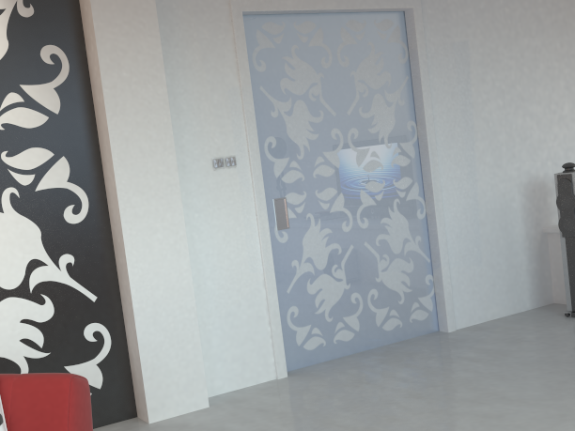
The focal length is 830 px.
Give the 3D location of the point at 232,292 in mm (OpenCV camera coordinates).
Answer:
(-363, 508, 5488)

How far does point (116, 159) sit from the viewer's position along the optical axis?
4888mm

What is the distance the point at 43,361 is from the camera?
16.0 ft

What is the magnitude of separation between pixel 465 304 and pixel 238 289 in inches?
78.6

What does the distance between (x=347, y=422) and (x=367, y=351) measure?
61.3 inches

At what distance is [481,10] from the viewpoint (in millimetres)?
6589

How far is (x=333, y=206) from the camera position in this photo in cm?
599

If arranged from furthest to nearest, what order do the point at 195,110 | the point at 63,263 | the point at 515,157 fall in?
the point at 515,157
the point at 195,110
the point at 63,263

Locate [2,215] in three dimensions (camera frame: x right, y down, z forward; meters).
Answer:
(-1.63, 0.00, 4.76)

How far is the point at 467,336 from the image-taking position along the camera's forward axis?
6195 mm

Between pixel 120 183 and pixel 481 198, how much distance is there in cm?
303

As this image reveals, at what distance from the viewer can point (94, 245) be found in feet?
16.5

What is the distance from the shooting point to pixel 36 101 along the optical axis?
191 inches

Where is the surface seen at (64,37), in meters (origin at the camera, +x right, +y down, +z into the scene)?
(-1.32, -1.05, 4.93)

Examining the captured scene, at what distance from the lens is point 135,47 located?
495cm

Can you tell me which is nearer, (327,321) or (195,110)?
(195,110)

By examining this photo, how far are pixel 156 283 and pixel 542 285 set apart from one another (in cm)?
349

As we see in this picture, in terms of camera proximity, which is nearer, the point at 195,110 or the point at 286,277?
the point at 195,110

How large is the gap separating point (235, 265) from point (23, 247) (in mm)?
1372

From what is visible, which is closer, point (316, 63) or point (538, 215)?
point (316, 63)

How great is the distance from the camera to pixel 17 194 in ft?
15.7

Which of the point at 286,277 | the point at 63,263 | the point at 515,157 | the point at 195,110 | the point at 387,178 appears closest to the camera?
the point at 63,263

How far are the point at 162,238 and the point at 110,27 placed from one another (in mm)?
1278
